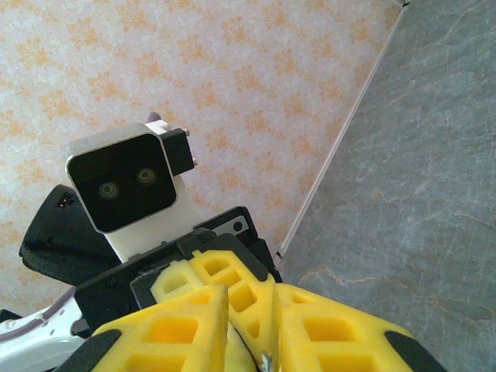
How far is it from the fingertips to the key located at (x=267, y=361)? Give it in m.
0.019 metres
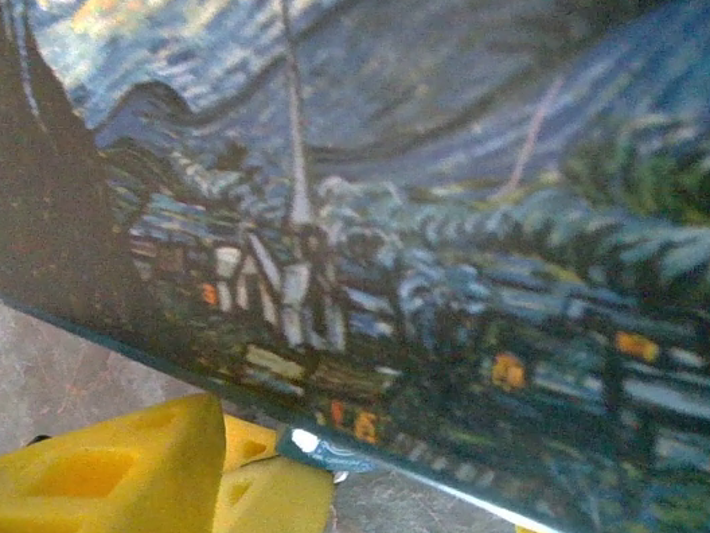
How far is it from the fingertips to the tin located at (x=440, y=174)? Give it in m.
0.059 metres
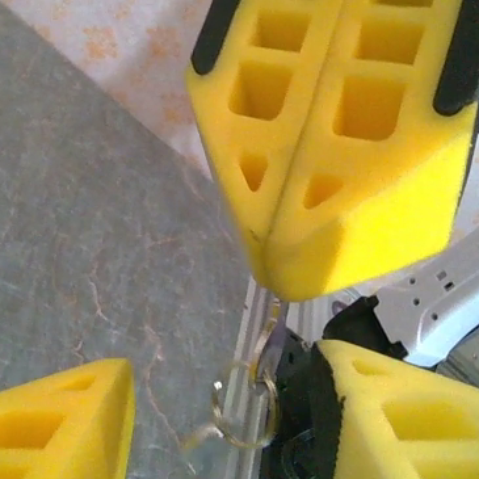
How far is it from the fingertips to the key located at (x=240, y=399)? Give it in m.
0.418 metres
